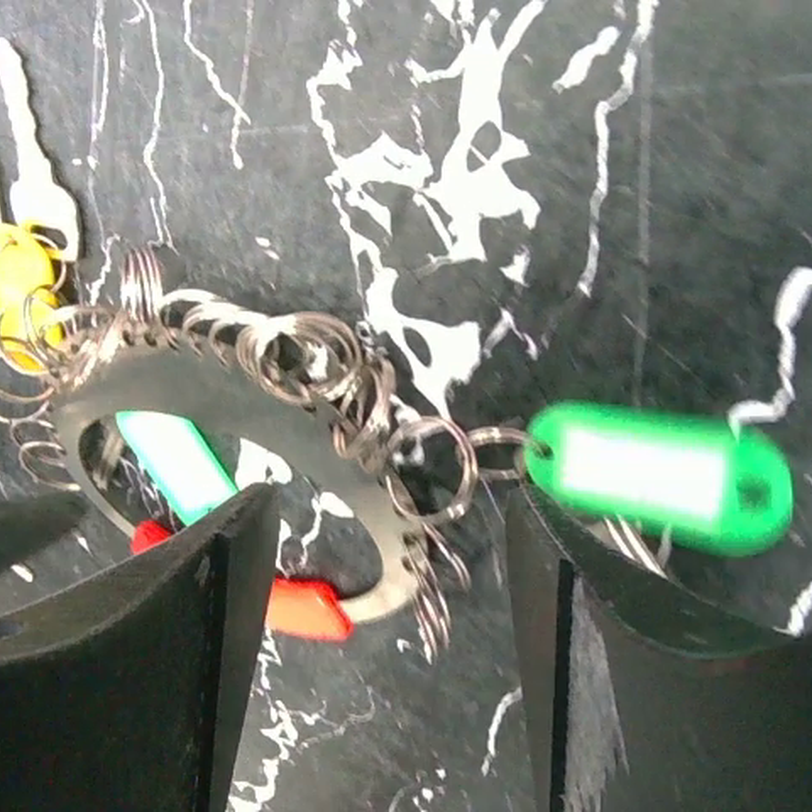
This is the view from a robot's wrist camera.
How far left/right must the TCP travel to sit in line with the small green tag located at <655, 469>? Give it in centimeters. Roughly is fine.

Right: 5 centimeters.

